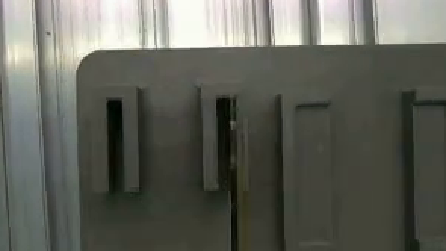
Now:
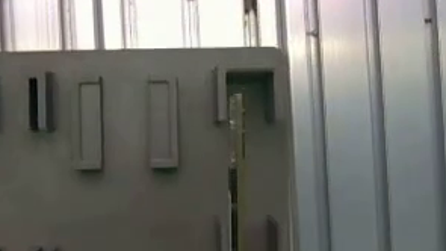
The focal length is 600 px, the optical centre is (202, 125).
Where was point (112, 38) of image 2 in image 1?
[333, 24]
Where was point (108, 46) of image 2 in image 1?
[329, 38]
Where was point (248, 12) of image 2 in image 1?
out of view
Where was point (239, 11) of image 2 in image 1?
out of view
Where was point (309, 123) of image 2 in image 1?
out of view
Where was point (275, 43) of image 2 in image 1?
out of view
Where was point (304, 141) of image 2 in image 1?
out of view
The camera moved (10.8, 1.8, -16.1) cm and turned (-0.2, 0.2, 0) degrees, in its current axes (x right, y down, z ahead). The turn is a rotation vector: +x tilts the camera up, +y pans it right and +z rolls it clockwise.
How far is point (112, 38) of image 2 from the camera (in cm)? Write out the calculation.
Match in image 1: (333, 24)
Lens distortion: small
Corrected for the turn = (333, 24) rotated by (0.2, -0.2, 0) degrees = (331, 22)
Shift in x = 331 − 112 = 219 px
Pixels from centre = 331 − 202 = 129 px
Depth = (focal length × move right − pixels from centre × move ahead) / shift = (600 × 10.8 − 129 × (-16.1)) / 219 = (6480 − (-2076.9)) / 219 = 8556.9 / 219 = 39.1 cm
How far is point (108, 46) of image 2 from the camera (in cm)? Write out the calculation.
Match in image 1: (329, 38)
Lens distortion: small
Corrected for the turn = (329, 38) rotated by (0.2, -0.2, 0) degrees = (327, 36)
Shift in x = 327 − 108 = 219 px
Pixels from centre = 327 − 202 = 125 px
Depth = (focal length × move right − pixels from centre × move ahead) / shift = (600 × 10.8 − 125 × (-16.1)) / 219 = (6480 − (-2012.5)) / 219 = 8492.5 / 219 = 38.8 cm
